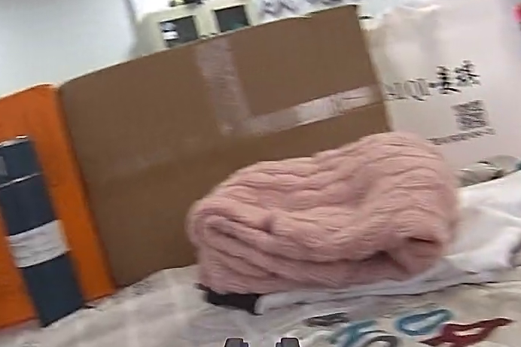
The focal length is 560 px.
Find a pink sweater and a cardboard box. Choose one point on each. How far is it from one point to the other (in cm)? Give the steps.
Pink sweater: at (328, 217), depth ≈ 44.2 cm
Cardboard box: at (215, 138), depth ≈ 71.9 cm
Difference across the image ≈ 15.6 cm
Depth difference = 71.9 - 44.2 = 27.7 cm
Distance = √(difference across the image² + depth difference²) = √(15.6² + 27.7²) = 31.8 cm
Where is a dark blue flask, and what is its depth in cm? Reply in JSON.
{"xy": [35, 236], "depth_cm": 60.0}
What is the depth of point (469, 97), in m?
0.789
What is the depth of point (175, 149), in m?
0.711
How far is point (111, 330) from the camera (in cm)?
49.4
